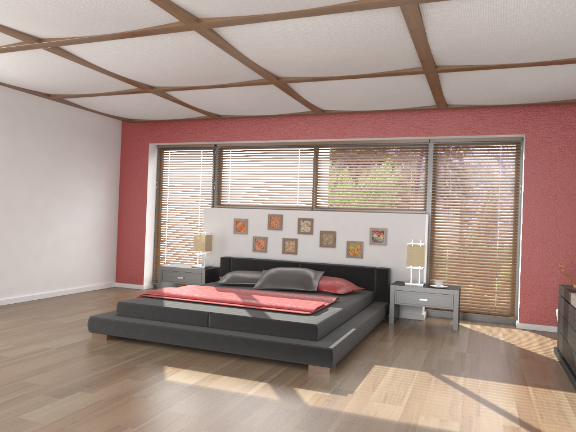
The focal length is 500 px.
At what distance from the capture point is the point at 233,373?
346 cm

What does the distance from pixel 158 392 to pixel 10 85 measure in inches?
151

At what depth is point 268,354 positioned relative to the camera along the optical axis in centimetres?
367

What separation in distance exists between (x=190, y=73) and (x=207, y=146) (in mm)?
2674

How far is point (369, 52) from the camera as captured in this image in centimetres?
367

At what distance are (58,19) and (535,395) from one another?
3.95 metres

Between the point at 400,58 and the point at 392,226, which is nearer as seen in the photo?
the point at 400,58

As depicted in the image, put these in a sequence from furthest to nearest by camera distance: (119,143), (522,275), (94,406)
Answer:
(119,143), (522,275), (94,406)

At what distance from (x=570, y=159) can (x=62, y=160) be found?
5943mm

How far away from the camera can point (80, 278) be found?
6698mm

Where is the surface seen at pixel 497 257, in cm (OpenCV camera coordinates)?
(239, 48, 570)

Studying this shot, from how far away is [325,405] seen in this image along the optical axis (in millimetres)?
2924

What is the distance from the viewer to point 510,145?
563 cm

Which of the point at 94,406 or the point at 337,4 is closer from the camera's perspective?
the point at 94,406

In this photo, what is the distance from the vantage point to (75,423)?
8.36 feet

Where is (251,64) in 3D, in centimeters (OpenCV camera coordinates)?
(-30, -126, 417)

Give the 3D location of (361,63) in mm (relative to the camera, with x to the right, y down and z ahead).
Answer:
(578, -1202, 3925)

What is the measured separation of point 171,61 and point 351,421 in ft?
9.85

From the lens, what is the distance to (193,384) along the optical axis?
321 centimetres

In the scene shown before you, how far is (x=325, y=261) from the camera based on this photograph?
6082 mm

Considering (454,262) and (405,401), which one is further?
(454,262)

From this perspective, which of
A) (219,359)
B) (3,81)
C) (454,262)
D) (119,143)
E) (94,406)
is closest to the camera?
(94,406)

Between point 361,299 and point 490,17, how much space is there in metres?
2.95
